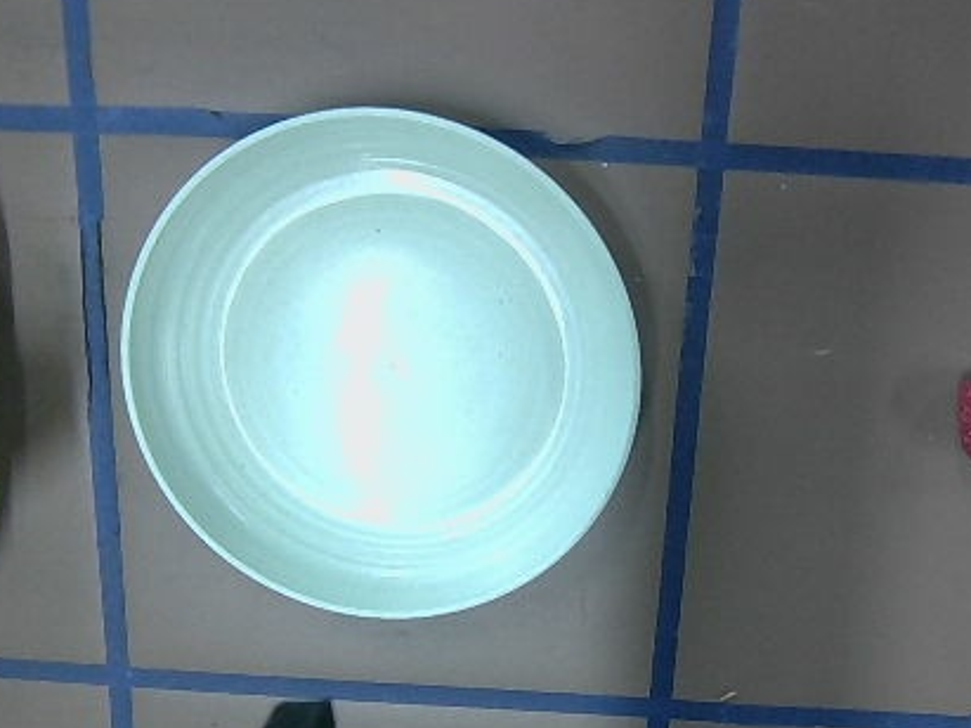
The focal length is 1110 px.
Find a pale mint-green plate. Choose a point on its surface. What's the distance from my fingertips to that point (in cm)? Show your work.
Where the fingertips would meet: at (667, 721), depth ≈ 15.9 cm
Pale mint-green plate: at (383, 379), depth ≈ 43.4 cm
Forward = object depth - fingertip depth = 43.4 - 15.9 = 27.5 cm
Right of the fingertips ≈ -9.1 cm
Down from the fingertips ≈ -6.7 cm
Straight-line distance = sqrt(forward^2 + right^2 + down^2) = sqrt(27.5^2 + (-9.1)^2 + (-6.7)^2) = 29.7 cm
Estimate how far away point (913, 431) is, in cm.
44.7
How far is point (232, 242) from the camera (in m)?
0.415
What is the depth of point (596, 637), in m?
0.475
